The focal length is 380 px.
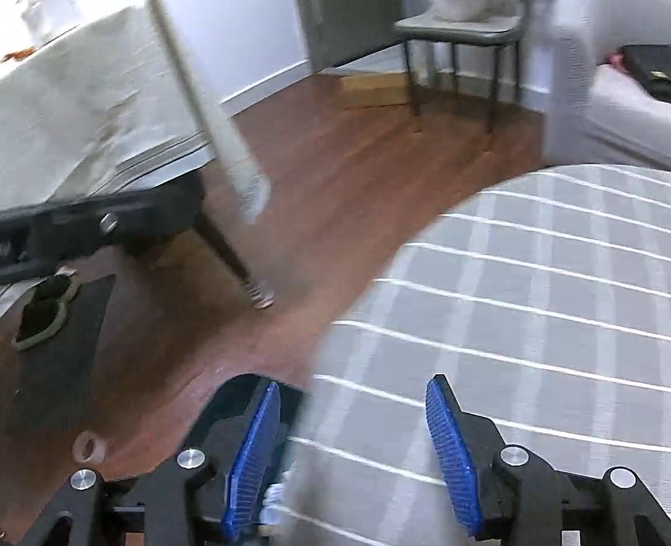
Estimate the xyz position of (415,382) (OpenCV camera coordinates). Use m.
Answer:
(0.037, 0.050, 0.169)

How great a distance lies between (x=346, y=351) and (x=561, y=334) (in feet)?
0.365

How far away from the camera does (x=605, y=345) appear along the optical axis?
15.7 cm

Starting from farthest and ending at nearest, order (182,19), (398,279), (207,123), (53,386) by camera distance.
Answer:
(182,19), (53,386), (207,123), (398,279)

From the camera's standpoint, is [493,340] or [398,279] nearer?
[493,340]

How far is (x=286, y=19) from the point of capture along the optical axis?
186.7 centimetres

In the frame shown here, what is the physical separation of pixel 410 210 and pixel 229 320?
584 mm

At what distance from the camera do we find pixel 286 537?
129 mm

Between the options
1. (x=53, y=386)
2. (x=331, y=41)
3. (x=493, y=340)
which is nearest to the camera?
(x=493, y=340)

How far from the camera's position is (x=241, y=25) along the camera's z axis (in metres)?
1.691

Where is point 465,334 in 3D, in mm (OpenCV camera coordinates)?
(65, 31, 180)

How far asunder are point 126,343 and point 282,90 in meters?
1.715

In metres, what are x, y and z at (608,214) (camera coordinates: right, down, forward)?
(0.192, -0.044, 0.216)

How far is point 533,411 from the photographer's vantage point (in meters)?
0.146

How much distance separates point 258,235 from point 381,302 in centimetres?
96.8

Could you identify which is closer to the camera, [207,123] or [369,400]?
[369,400]

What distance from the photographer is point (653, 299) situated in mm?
165

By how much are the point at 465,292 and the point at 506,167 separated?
112.7 centimetres

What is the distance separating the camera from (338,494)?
0.139 m

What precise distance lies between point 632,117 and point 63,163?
45.53 inches

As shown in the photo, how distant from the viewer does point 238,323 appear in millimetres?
909

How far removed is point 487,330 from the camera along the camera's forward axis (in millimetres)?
179

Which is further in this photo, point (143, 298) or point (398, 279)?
point (143, 298)
